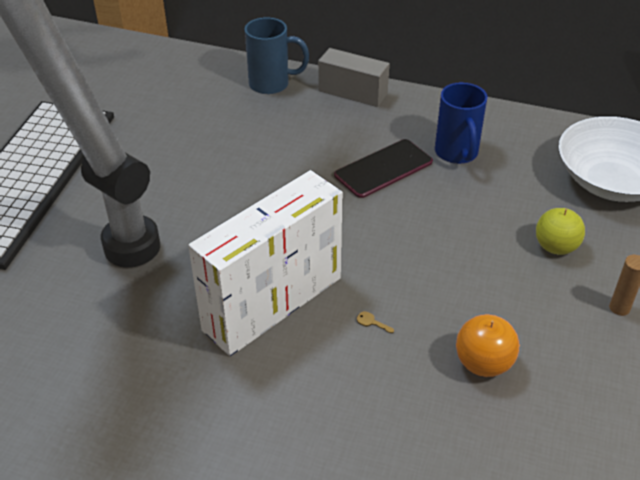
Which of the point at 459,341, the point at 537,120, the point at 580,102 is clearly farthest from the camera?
the point at 580,102

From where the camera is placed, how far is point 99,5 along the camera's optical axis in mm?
2573

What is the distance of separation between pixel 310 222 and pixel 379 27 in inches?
84.42

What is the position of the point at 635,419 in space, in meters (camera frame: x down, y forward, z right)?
(0.207, 0.973, 0.364)

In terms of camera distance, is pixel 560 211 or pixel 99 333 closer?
pixel 99 333

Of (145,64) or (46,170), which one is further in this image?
(145,64)

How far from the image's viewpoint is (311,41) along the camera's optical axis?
9.667ft

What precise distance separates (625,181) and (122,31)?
3.086 feet

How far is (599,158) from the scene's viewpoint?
130.5cm

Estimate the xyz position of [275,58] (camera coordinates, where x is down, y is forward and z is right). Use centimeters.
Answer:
(-30.0, 139.6, -7.4)

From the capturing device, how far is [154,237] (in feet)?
3.75

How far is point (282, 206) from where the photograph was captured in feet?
3.30

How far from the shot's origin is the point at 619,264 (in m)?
1.15

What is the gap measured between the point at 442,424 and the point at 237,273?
29.2 centimetres

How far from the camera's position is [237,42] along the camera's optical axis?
9.656 ft

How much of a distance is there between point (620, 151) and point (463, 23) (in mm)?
1840

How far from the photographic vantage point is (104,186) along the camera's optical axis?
1.05 metres

